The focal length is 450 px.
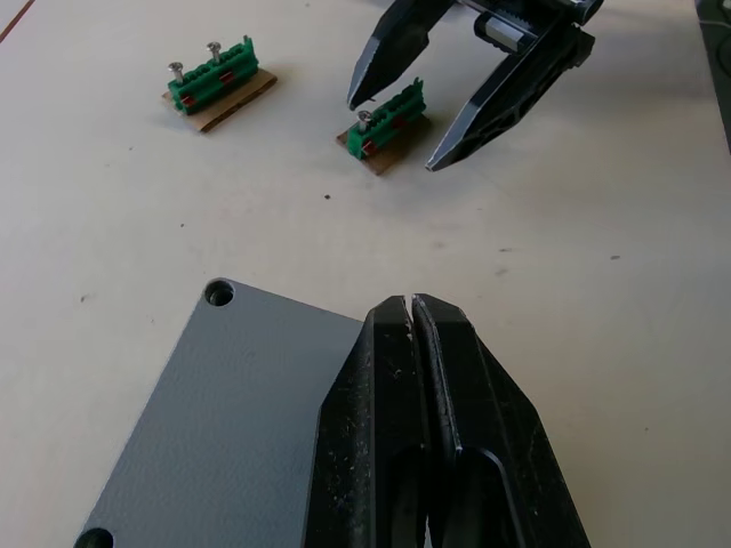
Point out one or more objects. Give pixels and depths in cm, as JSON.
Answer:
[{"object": "lid", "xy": [217, 421], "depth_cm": 10.0}]

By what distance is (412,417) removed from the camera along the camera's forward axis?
6.2 centimetres

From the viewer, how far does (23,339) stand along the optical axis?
0.537 feet

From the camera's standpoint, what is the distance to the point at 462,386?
66 millimetres

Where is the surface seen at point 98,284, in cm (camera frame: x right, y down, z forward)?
(-10.5, 0.5, 17.6)

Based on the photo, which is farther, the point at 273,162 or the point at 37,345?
the point at 273,162

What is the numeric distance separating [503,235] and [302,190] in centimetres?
9.3

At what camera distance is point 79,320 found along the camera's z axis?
169mm

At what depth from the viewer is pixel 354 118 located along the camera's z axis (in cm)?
22.7

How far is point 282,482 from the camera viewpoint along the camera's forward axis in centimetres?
9.6

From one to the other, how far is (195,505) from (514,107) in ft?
0.557

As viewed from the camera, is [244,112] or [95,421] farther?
[244,112]

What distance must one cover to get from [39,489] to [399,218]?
0.536 feet

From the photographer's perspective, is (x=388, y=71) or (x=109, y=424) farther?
(x=388, y=71)

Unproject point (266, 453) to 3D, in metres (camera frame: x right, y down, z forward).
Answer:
(-0.022, 0.039, 0.098)

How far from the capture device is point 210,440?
9.8 centimetres

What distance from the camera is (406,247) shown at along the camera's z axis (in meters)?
0.195

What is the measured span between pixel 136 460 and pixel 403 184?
6.14 inches
